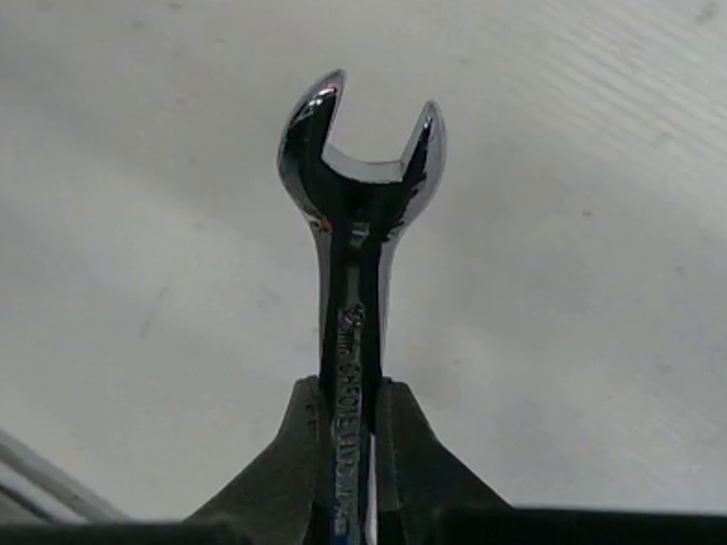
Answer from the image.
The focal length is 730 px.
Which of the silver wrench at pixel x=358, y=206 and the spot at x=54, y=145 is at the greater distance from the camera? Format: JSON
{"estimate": "spot at x=54, y=145"}
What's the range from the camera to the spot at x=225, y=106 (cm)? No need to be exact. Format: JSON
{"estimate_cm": 25}
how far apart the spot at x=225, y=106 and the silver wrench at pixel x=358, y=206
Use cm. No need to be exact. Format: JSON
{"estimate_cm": 14}
